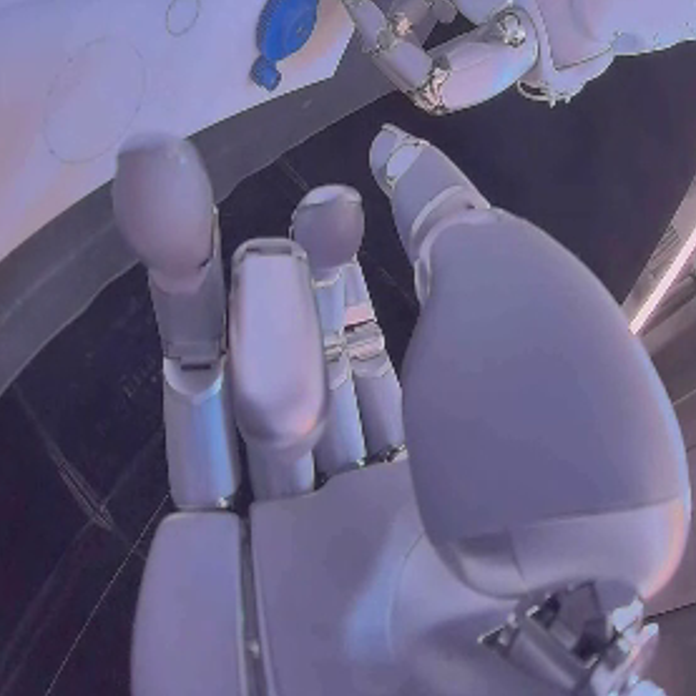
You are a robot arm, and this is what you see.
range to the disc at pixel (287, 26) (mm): 215
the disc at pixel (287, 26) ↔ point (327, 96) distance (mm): 241
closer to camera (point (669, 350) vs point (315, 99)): point (315, 99)
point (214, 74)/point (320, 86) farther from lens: point (320, 86)
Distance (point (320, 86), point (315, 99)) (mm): 20
